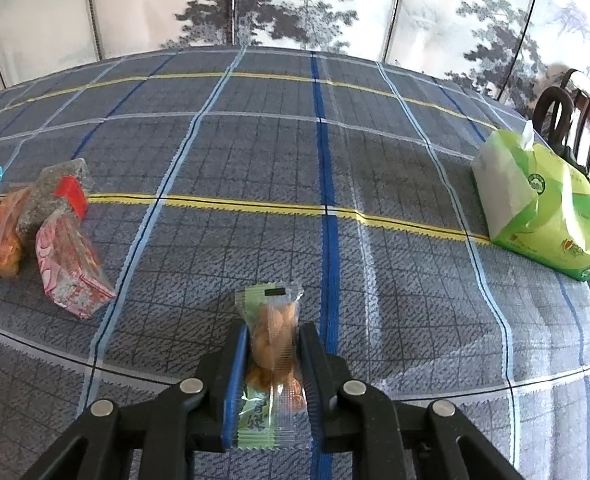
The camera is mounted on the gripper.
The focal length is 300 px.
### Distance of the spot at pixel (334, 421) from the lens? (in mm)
That's 66 mm.

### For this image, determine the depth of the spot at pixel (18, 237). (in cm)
It's roughly 11.9 cm from the lens.

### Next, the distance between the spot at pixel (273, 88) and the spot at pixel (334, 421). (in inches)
Straight line: 12.0 in.

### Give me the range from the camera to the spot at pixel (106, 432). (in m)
I'd say 0.048 m.

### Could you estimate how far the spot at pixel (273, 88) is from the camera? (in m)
0.285 m, roughly.

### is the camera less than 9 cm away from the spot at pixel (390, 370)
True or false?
false

